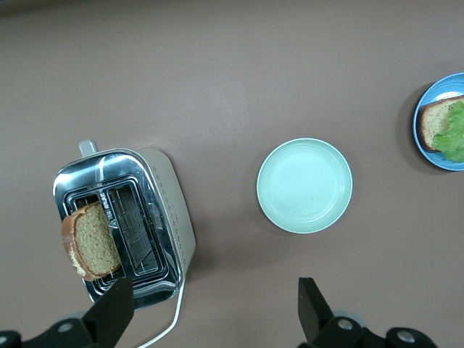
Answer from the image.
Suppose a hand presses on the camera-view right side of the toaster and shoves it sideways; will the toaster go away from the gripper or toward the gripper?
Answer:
away from the gripper
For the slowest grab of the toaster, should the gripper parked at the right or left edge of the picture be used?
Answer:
right
